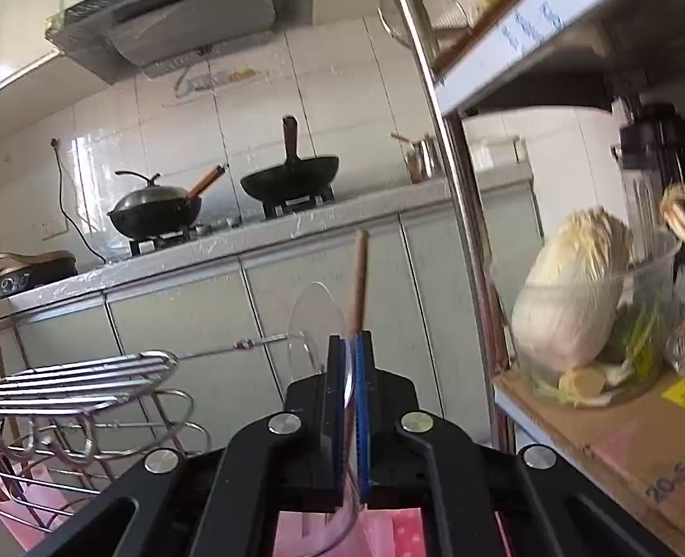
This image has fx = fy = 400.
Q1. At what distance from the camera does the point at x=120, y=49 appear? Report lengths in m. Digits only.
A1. 1.118

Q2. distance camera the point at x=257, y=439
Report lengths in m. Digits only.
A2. 0.076

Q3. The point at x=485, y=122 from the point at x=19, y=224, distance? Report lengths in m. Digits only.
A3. 1.994

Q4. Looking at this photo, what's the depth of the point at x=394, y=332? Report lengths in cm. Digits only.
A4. 98.7

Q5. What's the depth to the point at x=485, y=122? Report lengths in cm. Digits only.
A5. 110.7

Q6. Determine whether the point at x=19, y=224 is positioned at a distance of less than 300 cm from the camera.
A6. yes

